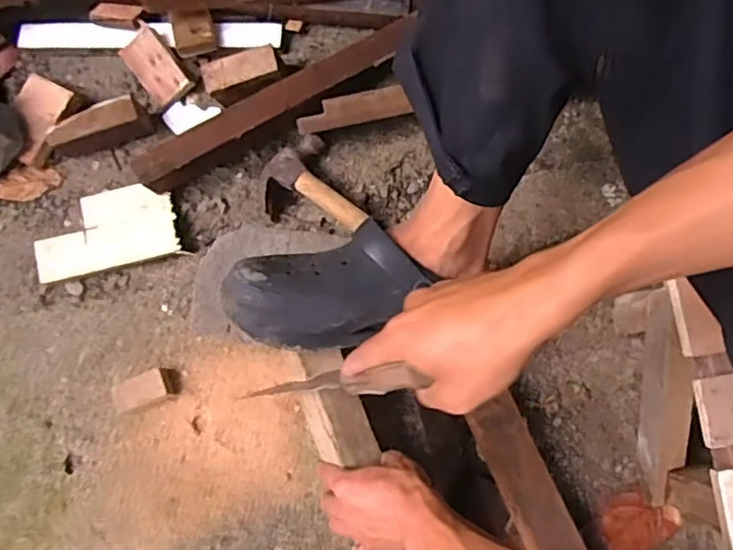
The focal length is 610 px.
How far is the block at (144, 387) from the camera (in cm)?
74.4
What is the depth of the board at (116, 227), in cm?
78.5
